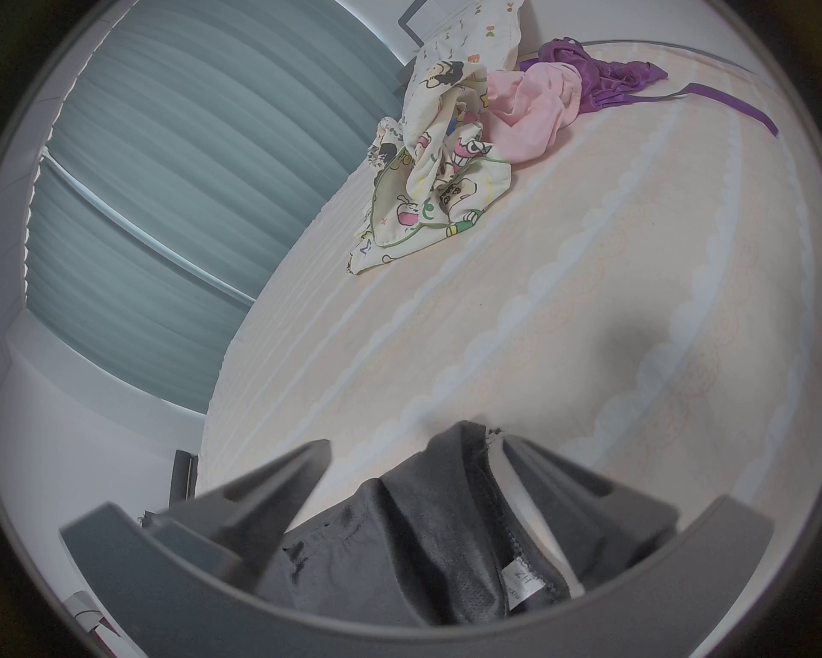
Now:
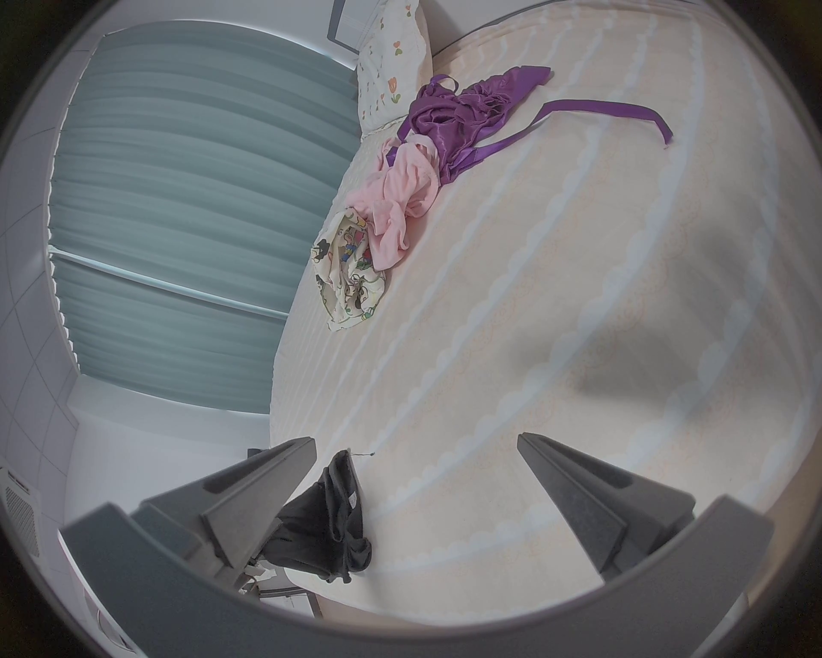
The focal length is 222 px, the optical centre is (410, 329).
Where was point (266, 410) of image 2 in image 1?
[203, 408]
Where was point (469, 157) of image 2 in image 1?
[615, 97]
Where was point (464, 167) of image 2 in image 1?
[610, 103]
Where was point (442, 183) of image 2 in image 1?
[582, 109]
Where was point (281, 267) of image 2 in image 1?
[264, 244]
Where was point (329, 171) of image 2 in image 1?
[347, 154]
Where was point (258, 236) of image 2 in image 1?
[250, 202]
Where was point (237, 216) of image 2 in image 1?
[235, 172]
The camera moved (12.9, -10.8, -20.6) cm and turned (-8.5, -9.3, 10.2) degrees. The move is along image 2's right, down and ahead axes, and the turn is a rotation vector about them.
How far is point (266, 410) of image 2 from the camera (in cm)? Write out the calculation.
In image 1: (203, 408)
Lens distortion: too large to triangulate
Estimated depth ≈ 232.3 cm
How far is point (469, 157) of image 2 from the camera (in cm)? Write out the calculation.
In image 1: (615, 97)
Lens distortion: too large to triangulate
Estimated depth ≈ 23.9 cm
